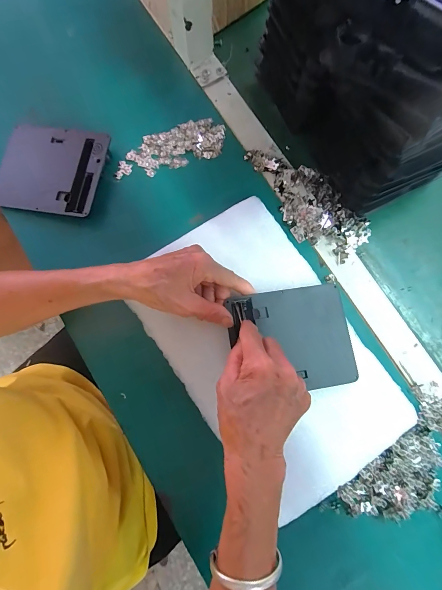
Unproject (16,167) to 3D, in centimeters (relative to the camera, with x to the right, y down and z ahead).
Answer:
(-25.3, -15.8, 37.4)

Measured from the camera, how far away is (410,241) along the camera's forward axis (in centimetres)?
38.7

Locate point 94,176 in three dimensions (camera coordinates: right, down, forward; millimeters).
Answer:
(-150, -140, 359)

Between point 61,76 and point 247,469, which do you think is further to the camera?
point 61,76

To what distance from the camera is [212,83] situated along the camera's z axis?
40.4 centimetres

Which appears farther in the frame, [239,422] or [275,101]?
[275,101]

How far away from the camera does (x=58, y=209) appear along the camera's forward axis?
1.178 ft

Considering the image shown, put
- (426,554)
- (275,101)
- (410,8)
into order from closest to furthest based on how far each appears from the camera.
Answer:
(410,8) < (426,554) < (275,101)

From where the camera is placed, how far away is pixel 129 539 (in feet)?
1.221

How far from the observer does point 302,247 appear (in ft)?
1.211

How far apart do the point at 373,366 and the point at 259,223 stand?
0.688 ft

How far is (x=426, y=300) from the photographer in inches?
14.53

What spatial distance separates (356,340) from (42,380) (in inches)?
16.62

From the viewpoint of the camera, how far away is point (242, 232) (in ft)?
1.177

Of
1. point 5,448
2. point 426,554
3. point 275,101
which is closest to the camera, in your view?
point 5,448

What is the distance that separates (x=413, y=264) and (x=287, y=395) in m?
0.256

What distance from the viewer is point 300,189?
0.379 meters

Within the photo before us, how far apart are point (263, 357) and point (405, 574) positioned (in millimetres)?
271

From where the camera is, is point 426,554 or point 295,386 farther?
point 426,554

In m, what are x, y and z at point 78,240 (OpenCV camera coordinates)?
(-0.184, -0.070, 0.389)

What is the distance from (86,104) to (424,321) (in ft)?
1.735

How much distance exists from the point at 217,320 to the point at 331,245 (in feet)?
0.562

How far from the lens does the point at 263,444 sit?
24.3 centimetres
